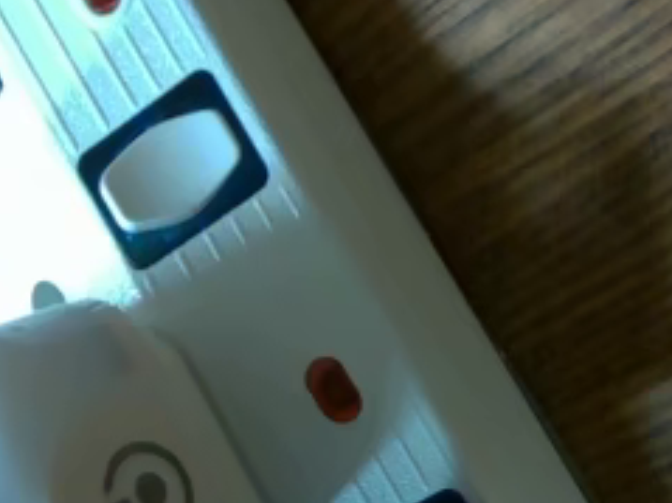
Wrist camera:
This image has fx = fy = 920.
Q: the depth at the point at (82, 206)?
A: That's 112 mm.
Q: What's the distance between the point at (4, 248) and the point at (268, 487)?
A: Straight line: 48 mm.
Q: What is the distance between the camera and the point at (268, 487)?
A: I'd say 106 mm.
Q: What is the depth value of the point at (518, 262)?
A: Estimated at 108 mm.
